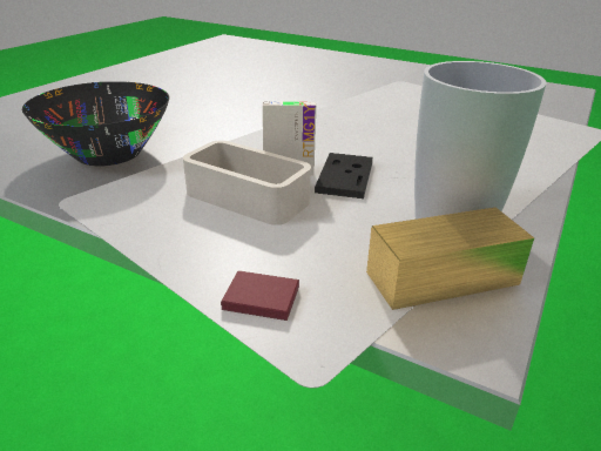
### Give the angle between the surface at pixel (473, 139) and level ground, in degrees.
88

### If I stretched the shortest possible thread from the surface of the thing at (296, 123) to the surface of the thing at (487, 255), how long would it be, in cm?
18.6

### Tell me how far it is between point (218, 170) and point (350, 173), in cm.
15.6

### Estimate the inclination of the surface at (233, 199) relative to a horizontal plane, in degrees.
90

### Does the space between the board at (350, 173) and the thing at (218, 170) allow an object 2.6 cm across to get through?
nope

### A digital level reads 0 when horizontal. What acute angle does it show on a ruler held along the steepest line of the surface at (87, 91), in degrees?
64

